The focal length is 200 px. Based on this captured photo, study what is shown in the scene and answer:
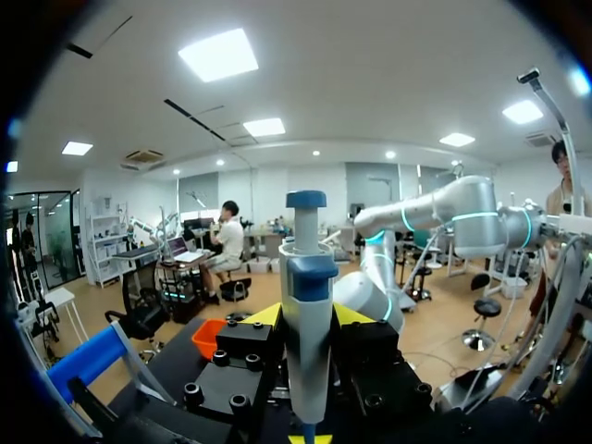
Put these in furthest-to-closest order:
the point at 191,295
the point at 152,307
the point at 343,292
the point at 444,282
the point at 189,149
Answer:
the point at 189,149 → the point at 444,282 → the point at 191,295 → the point at 152,307 → the point at 343,292

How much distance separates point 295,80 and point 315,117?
3.521ft

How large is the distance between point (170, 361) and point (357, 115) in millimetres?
3318

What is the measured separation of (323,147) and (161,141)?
3245 mm

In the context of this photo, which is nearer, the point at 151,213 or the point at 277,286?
the point at 277,286

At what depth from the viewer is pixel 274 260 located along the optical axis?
3916 millimetres

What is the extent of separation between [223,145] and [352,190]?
3570 millimetres

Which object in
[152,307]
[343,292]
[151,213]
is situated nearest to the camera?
[343,292]

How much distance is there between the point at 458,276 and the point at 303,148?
405.5 cm

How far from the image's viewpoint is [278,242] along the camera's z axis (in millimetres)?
3980

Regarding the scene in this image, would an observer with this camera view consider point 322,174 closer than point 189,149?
No

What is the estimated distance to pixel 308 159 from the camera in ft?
16.084

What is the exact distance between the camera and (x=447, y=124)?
2.292m

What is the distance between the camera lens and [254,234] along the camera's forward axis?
4.100 metres

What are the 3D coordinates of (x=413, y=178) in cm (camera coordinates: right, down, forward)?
(334.2, -163.3, 528.8)

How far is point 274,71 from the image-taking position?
1.466 m

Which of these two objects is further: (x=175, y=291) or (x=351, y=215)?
(x=351, y=215)

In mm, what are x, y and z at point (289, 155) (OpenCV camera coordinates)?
(-384, -1823, 4473)

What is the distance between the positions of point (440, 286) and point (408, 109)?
2.766m

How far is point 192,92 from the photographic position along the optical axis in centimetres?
150.0

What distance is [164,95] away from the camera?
4.369 feet

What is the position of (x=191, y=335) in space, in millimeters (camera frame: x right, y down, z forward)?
(-481, 434, 636)

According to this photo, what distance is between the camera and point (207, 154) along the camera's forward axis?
358.3 centimetres
